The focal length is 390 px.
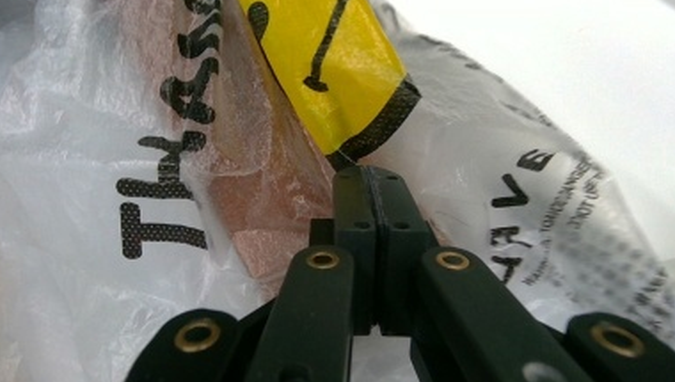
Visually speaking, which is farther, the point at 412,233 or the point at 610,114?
the point at 610,114

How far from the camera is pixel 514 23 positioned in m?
0.223

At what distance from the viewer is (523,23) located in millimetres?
223

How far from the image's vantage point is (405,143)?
147 mm

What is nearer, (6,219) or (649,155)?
(6,219)

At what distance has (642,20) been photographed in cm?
22.8

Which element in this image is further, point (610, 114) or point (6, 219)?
point (610, 114)

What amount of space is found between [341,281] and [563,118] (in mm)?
176

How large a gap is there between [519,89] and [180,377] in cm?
20.4

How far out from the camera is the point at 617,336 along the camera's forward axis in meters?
0.062

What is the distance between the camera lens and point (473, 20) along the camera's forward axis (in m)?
0.223

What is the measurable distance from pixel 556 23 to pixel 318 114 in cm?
16.9

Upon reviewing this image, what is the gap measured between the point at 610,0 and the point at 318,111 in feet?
0.694

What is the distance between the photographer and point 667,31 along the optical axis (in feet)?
0.737

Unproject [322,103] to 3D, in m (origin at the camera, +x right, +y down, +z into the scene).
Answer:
(-0.006, -0.034, 0.150)

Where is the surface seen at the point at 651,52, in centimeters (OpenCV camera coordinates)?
(17.6, -7.8, 21.7)

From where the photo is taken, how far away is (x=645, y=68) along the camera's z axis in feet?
0.692

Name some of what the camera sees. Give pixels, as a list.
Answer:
- box (258, 159)
